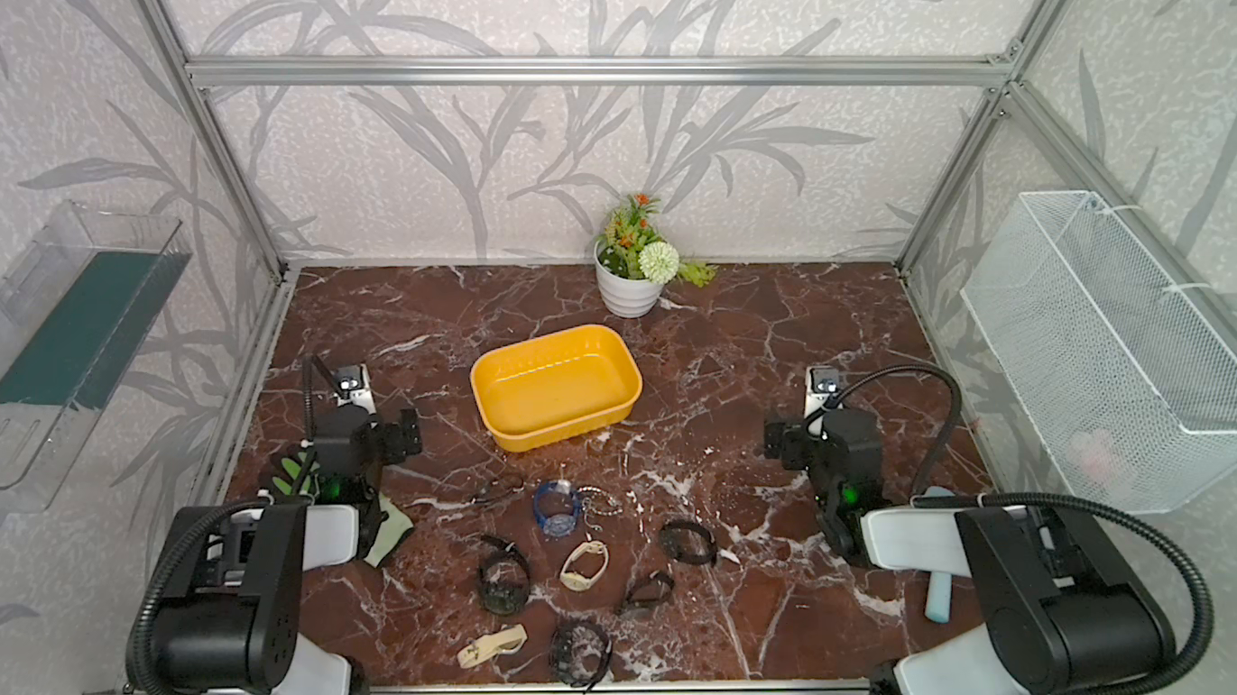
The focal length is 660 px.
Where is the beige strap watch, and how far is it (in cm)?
(588, 558), 88.3 cm
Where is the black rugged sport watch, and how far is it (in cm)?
(580, 653), 81.2 cm
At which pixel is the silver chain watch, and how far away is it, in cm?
(602, 503), 92.8 cm
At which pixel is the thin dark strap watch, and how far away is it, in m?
(652, 591), 0.856 m
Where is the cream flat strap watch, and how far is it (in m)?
(480, 652), 0.784 m
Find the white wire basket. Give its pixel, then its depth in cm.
(1111, 404), 79.9 cm
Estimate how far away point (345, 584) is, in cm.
86.4
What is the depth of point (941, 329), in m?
1.183
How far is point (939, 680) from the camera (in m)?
0.594
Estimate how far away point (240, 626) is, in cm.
44.8
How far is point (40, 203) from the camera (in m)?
0.725
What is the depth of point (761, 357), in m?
1.096
